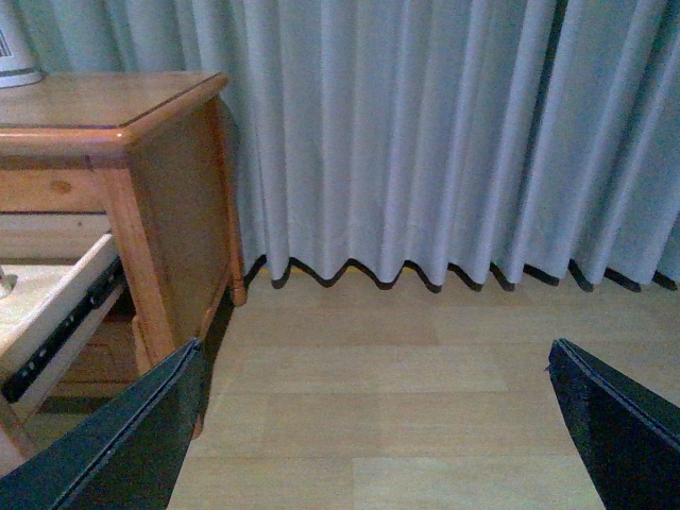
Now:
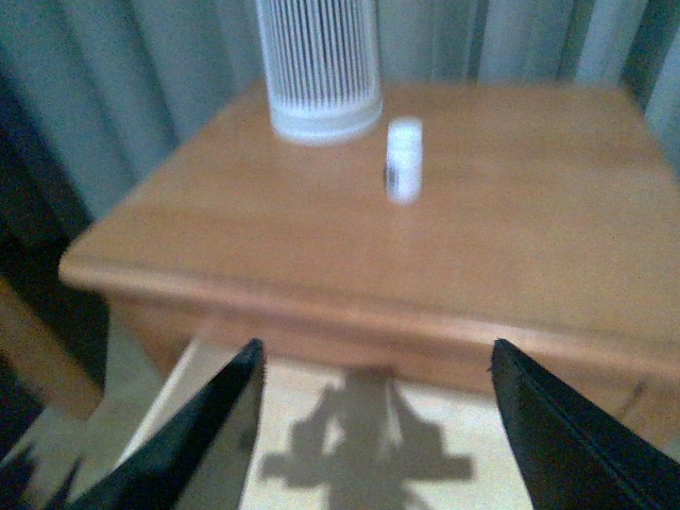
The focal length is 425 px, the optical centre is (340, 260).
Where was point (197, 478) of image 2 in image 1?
on the gripper
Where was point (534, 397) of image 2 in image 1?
on the gripper
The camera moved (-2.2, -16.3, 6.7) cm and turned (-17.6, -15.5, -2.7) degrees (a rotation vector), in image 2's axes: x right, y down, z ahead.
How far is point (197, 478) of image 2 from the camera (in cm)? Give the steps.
In image 1: it moves with the camera, so can't triangulate
Depth by eye ≈ 6.5 cm
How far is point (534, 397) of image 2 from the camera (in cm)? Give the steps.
In image 1: it moves with the camera, so can't triangulate
Depth by eye ≈ 8.2 cm
